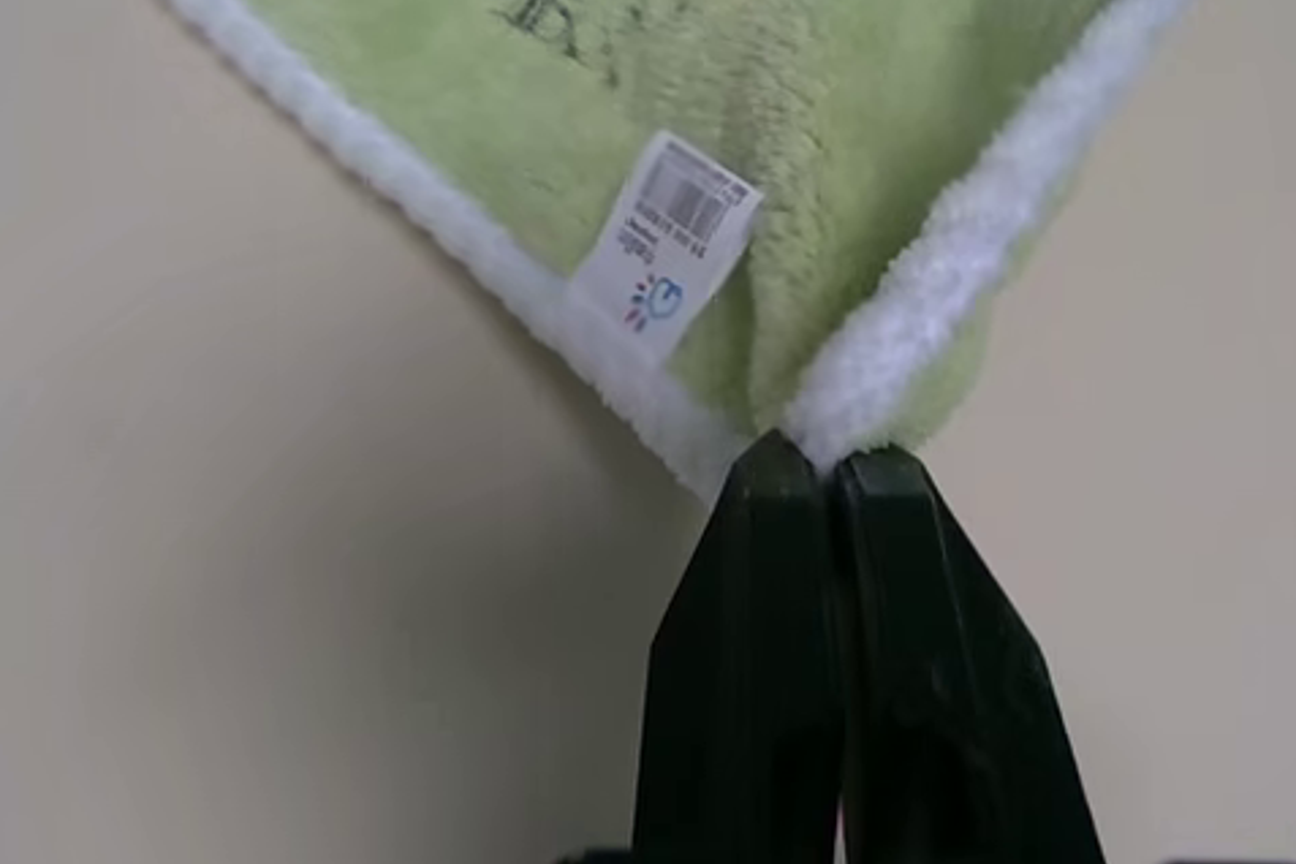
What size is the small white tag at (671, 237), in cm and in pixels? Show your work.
Real size ≈ 3.0 cm
Edge pixels: (613, 335), (715, 164)
Apparent size = sqrt((715 - 613)^2 + (335 - 164)^2) = 199 px
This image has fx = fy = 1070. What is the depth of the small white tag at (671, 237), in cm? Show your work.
Distance = focal length * real size / apparent size = 1070 * 3.0 / 199 = 16.1 cm
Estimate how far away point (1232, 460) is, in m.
0.198
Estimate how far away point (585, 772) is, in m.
0.184
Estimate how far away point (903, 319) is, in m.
0.121
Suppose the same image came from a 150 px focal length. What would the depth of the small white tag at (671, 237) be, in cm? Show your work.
Distance = focal length * real size / apparent size = 150 * 3.0 / 199 = 2.3 cm
